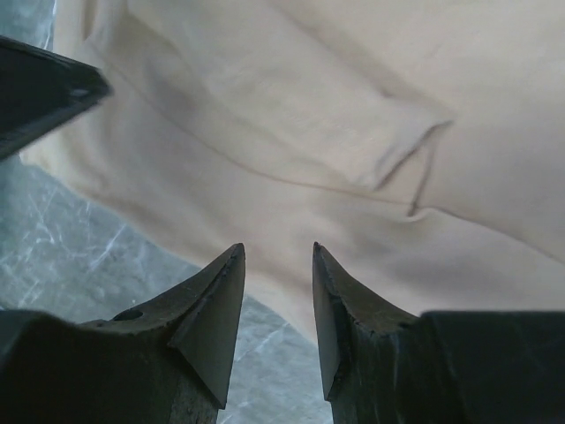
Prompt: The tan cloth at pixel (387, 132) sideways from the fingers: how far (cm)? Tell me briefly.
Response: For the tan cloth: 5.4 cm to the right.

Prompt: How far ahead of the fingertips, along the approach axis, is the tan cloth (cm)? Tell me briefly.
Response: 6.1 cm more.

